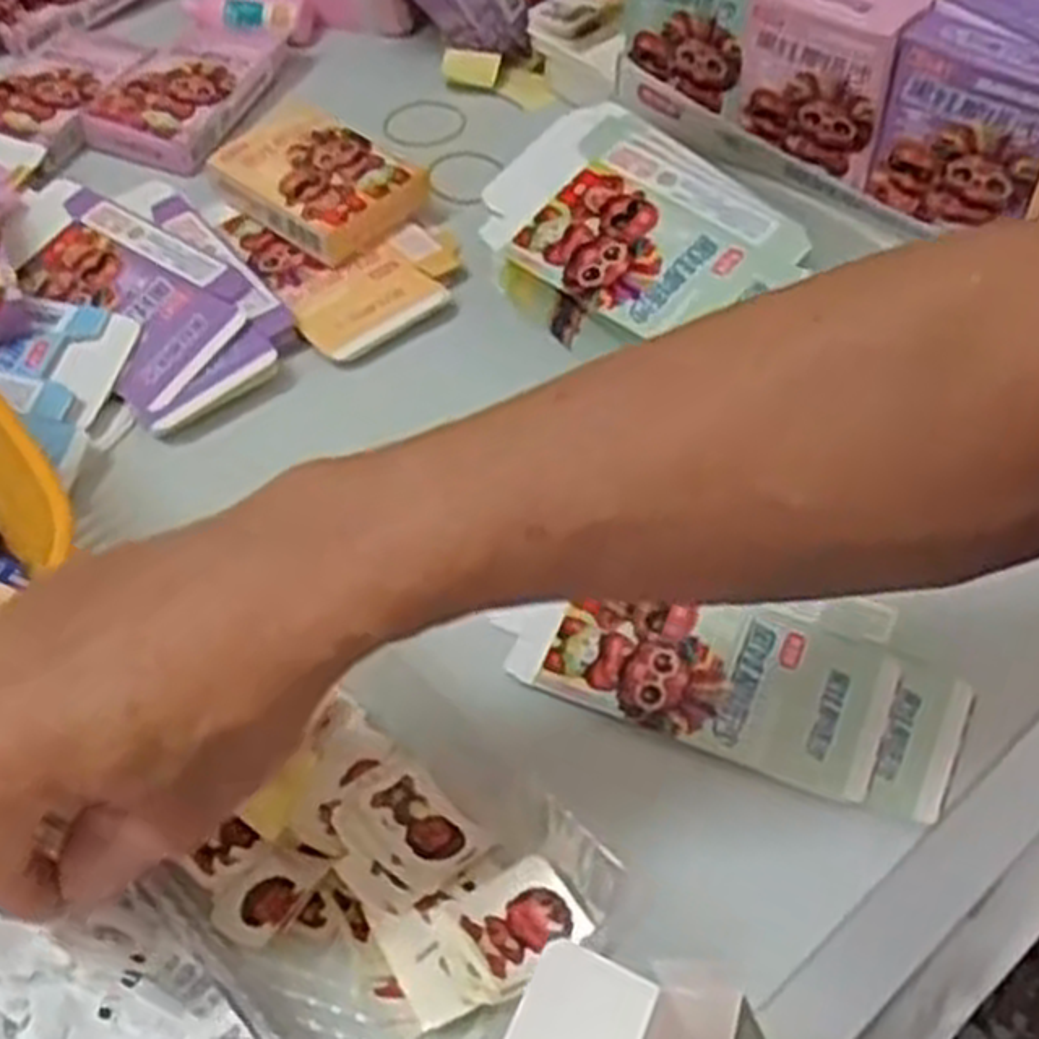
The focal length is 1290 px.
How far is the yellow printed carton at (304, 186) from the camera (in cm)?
63.0
